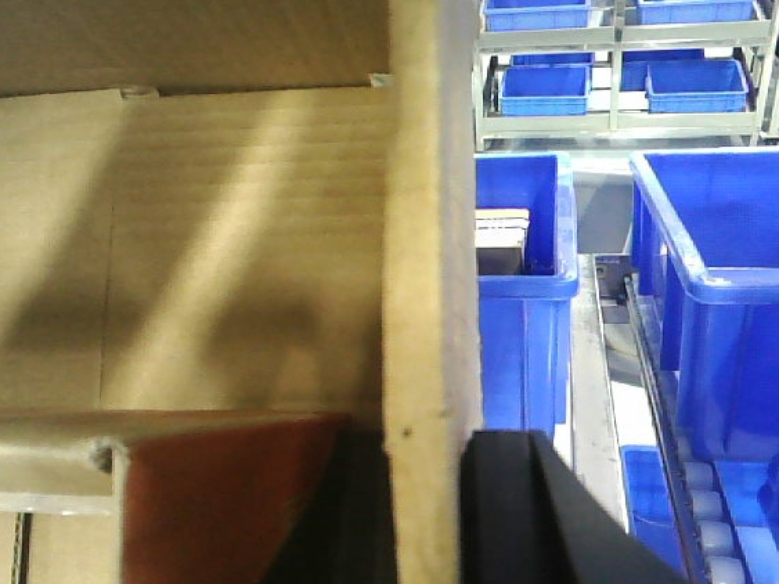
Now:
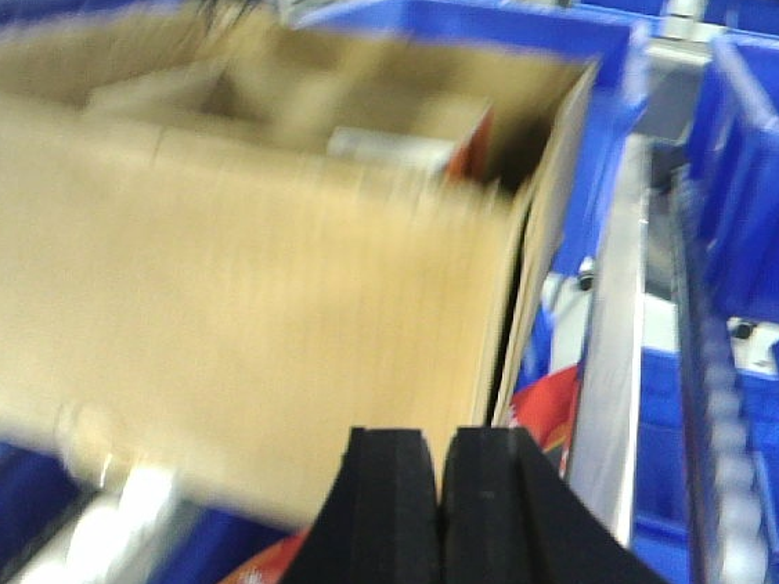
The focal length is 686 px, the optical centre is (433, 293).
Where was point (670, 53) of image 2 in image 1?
[597, 168]
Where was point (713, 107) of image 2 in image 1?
[648, 223]
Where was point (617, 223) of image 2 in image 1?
[583, 365]
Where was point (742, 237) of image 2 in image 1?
[705, 381]
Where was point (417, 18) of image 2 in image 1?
hidden
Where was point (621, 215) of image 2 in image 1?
[585, 354]
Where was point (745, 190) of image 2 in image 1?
[696, 336]
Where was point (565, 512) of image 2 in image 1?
on the gripper
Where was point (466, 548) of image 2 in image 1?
on the gripper
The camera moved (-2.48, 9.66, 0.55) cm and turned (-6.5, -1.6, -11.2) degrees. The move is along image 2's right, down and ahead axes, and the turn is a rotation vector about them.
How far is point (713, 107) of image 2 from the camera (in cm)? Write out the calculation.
In image 1: (648, 223)
Lens distortion: small
Corrected for the turn = (648, 223) rotated by (6.5, 1.6, 11.2) degrees = (690, 189)
Disparity in y = 189 − 107 = 82 px
Pixels from centre = 189 − 293 = -104 px
Depth = (focal length × move down − pixels from centre × move ahead) ÷ disparity = (686 × 9.66 − (-104) × 0.55) ÷ 82 = (6626.76 − (-57.2)) ÷ 82 = 6683.96 ÷ 82 = 81.5 cm
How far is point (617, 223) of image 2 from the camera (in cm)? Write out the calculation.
In image 1: (583, 365)
Lens distortion: small
Corrected for the turn = (583, 365) rotated by (6.5, 1.6, 11.2) degrees = (593, 317)
Disparity in y = 317 − 223 = 94 px
Pixels from centre = 317 − 293 = 24 px
Depth = (focal length × move down − pixels from centre × move ahead) ÷ disparity = (686 × 9.66 − 24 × 0.55) ÷ 94 = (6626.76 − 13.2) ÷ 94 = 6613.56 ÷ 94 = 70.4 cm
